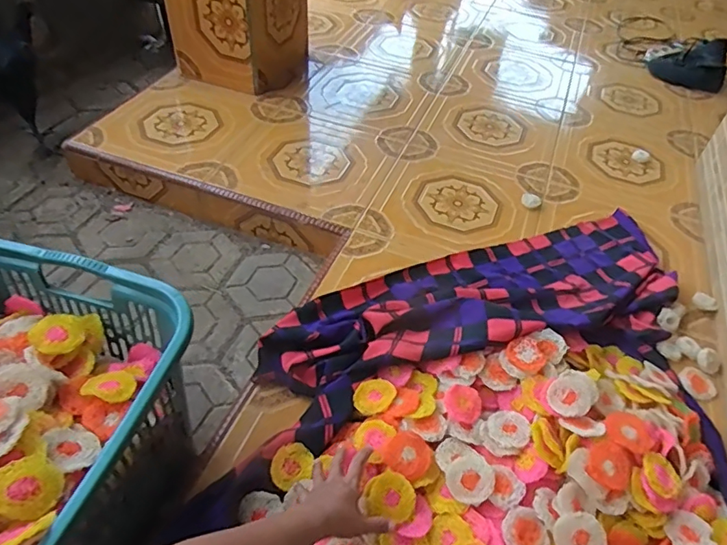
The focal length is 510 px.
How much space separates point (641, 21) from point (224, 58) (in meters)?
1.652

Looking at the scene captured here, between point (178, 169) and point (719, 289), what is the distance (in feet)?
3.940

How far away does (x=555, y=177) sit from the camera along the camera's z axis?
1.290 metres

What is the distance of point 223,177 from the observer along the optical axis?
1209 mm

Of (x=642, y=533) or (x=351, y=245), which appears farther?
(x=351, y=245)

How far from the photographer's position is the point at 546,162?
4.363 ft

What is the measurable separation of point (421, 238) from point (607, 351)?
43.3 cm

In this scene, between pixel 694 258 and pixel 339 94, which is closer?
pixel 694 258

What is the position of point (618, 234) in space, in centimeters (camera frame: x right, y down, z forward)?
(58.1, -8.6, 115.1)

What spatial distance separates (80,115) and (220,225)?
663mm

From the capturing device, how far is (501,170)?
1311mm

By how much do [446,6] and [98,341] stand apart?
1.812 metres

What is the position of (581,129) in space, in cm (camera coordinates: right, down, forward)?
(62.8, -41.1, 145.9)

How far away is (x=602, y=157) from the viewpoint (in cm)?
136.8

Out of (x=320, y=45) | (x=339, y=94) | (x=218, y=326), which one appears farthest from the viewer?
(x=320, y=45)

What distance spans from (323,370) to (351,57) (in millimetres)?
1154

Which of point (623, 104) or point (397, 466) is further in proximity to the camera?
point (623, 104)

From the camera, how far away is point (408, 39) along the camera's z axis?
176.7cm

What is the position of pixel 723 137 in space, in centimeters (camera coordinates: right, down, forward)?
(89.0, -33.4, 124.1)

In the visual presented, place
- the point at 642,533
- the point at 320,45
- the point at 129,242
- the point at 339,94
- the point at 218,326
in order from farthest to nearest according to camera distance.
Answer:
the point at 320,45 → the point at 339,94 → the point at 129,242 → the point at 218,326 → the point at 642,533

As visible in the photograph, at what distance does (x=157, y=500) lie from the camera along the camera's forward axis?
2.447 feet

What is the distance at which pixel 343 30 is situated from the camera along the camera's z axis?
1.738 metres

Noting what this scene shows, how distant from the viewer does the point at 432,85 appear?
1574 millimetres
